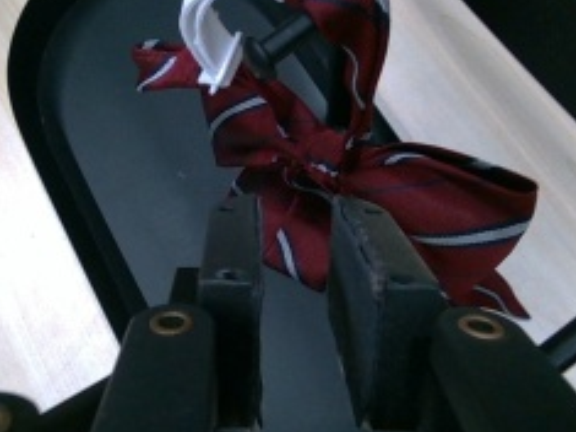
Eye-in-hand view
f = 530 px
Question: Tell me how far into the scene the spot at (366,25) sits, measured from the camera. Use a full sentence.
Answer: The spot at (366,25) lies at roughly 97 millimetres from the camera.

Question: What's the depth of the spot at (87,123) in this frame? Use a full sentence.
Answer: The picture puts the spot at (87,123) at a depth of 286 millimetres.

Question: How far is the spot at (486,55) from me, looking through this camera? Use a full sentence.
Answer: In this image, the depth of the spot at (486,55) is roughly 284 millimetres.

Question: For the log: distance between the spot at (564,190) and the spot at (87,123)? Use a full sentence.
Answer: The real-world distance between the spot at (564,190) and the spot at (87,123) is approximately 248 millimetres.

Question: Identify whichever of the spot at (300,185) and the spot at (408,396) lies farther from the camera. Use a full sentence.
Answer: Looking at the spot at (300,185) and the spot at (408,396), the one further back is the spot at (300,185).

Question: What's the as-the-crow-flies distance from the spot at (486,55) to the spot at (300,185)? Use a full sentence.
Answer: The spot at (300,185) lies at a distance from the spot at (486,55) of about 138 millimetres.

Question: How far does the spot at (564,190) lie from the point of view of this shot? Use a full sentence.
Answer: The picture puts the spot at (564,190) at a depth of 268 millimetres.

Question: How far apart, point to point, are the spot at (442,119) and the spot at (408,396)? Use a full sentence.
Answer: In the real scene, the spot at (442,119) and the spot at (408,396) are separated by 224 millimetres, point to point.

